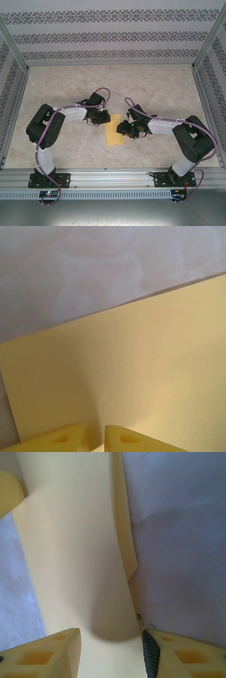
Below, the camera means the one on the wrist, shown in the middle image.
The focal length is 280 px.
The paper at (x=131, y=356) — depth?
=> 10 centimeters
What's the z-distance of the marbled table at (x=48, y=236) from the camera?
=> 7 centimeters
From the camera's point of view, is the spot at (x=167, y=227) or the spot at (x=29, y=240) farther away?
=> the spot at (x=167, y=227)
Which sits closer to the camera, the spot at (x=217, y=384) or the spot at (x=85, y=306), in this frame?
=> the spot at (x=85, y=306)
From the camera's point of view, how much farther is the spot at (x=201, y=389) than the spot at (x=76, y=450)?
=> 5 centimeters
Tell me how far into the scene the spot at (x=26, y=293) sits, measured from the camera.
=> 7 centimeters
